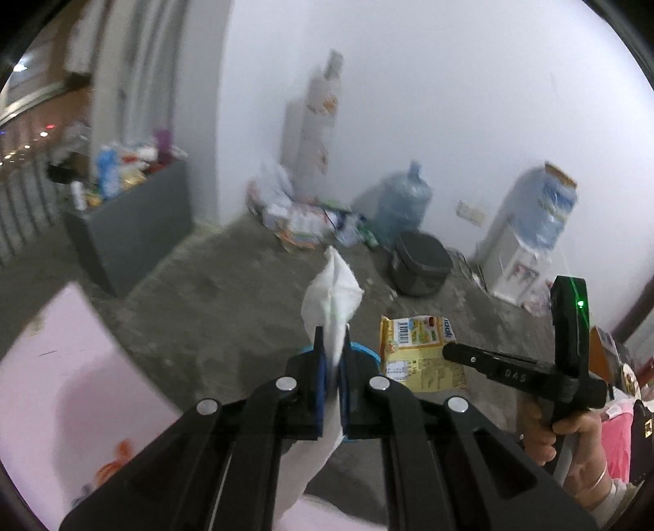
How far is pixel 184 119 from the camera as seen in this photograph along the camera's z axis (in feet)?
2.869

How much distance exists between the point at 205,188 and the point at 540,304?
78.19 inches

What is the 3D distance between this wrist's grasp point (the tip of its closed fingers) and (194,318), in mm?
834

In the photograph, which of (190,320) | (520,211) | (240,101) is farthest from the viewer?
(520,211)

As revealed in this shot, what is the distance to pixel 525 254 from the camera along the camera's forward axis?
3.199 feet

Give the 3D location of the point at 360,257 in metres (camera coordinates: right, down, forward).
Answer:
(0.162, -0.089, 1.215)

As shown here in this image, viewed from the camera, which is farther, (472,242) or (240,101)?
(472,242)

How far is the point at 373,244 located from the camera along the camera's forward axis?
126.1cm

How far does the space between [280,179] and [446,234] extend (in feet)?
3.310

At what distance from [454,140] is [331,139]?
2.158 feet

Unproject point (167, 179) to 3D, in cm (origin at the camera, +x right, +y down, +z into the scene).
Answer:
(-65.5, -39.7, 83.0)

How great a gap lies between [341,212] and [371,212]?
0.205 meters

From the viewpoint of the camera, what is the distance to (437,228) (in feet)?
4.439

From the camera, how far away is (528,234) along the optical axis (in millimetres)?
969

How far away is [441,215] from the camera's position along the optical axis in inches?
50.90

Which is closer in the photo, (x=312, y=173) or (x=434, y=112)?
(x=434, y=112)

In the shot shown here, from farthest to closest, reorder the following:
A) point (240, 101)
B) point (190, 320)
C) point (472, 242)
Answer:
point (472, 242) → point (240, 101) → point (190, 320)

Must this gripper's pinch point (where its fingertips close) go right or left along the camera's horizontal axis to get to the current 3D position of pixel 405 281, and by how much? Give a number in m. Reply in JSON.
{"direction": "right", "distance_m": 0.328}

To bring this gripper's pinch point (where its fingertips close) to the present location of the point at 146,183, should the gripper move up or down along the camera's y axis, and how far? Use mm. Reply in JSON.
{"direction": "up", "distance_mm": 385}

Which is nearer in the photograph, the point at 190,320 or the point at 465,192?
the point at 190,320

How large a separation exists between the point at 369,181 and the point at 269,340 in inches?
39.57

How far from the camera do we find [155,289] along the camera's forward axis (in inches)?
33.73

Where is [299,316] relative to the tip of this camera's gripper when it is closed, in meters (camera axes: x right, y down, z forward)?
(-0.098, 0.113, 0.771)

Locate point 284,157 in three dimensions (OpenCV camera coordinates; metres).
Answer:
(-0.257, -0.719, 1.399)

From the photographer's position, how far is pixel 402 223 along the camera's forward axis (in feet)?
3.955

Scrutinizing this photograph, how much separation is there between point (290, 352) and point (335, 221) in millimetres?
723

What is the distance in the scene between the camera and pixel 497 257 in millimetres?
1177
